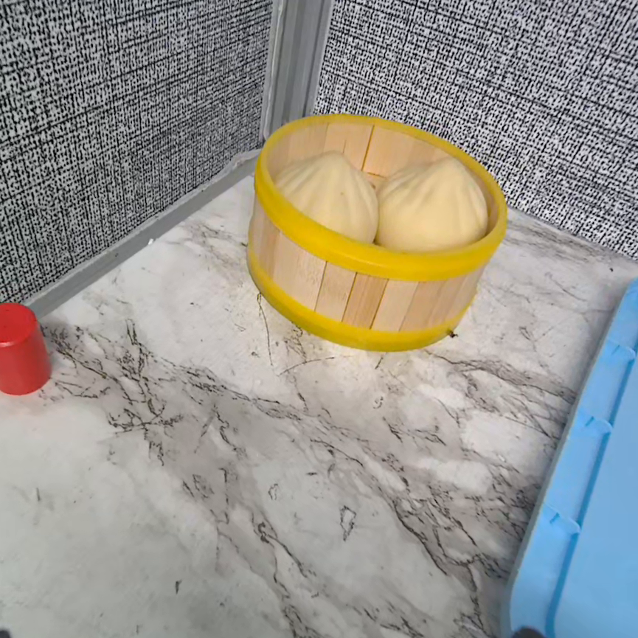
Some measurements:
**Would placing the red cup require more free space than placing the yellow steamer basket at <367, 296>?**
no

**After a quarter turn to the left, which edge would the red cup be closer to, the bottom or top?**
bottom

**After mirroring the image left-to-right, is the red cup on the right or left side?**
right

**Scanned at equal distance, which of the red cup or the yellow steamer basket at <367, 296> would fill more pixels of a time-of-flight sensor's image?**
the yellow steamer basket

